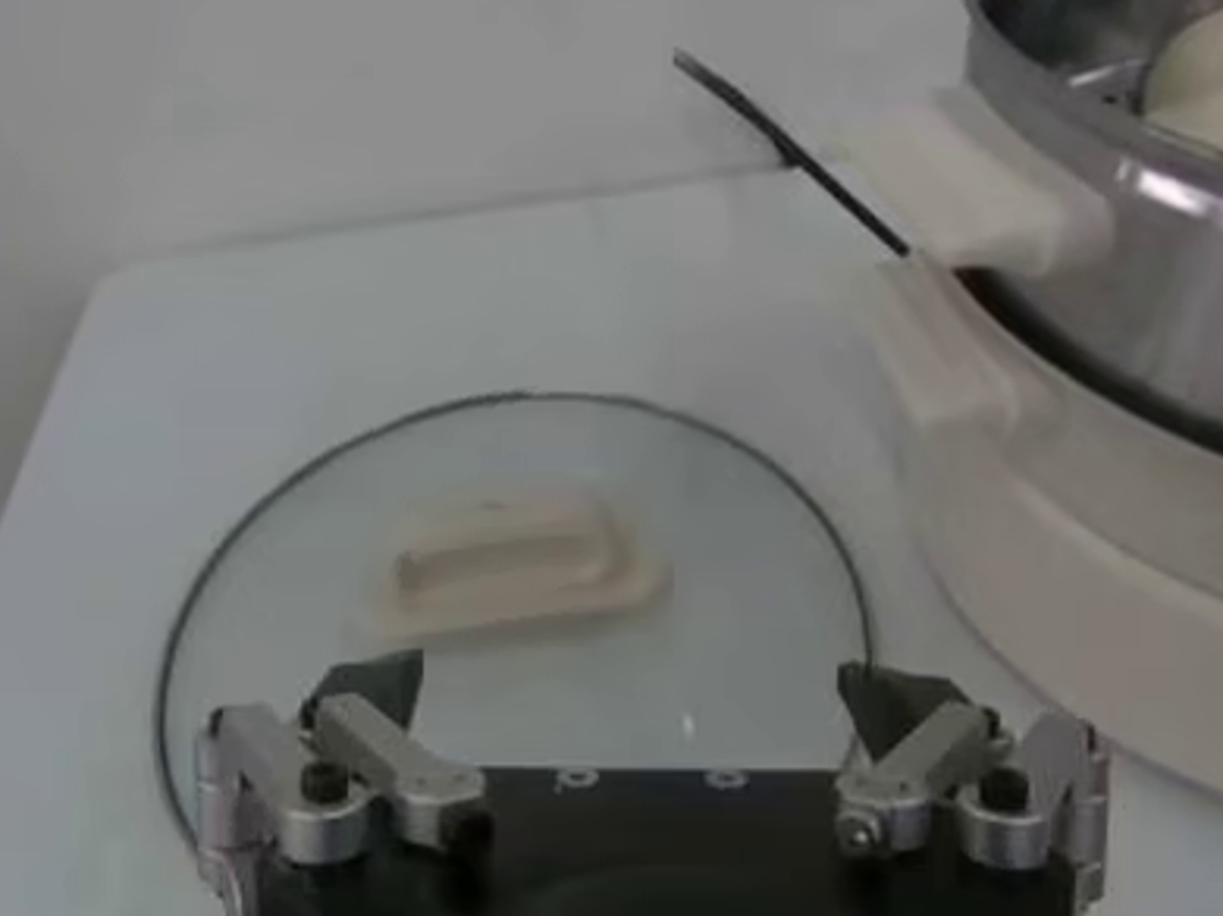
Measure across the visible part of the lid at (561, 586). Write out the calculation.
Actual size ≈ 28.0 cm
Endpoints: (186, 608), (853, 569)
Size in the image = √((853 − 186)² + (608 − 569)²) = 668 px
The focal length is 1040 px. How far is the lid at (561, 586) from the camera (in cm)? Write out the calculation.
Depth = focal length × actual size / size in the image = 1040 × 28.0 / 668 = 43.6 cm
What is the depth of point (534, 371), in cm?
53.6
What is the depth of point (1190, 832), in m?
0.34
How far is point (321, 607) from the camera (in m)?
0.43
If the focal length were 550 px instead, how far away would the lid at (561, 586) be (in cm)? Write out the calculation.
Depth = focal length × actual size / size in the image = 550 × 28.0 / 668 = 23.1 cm
